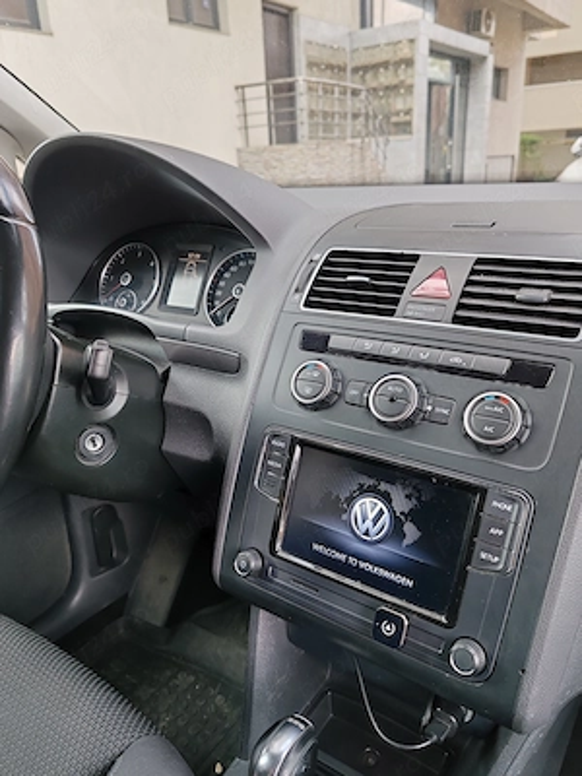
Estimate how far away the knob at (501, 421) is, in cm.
39.9
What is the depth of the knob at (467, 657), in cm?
38.8
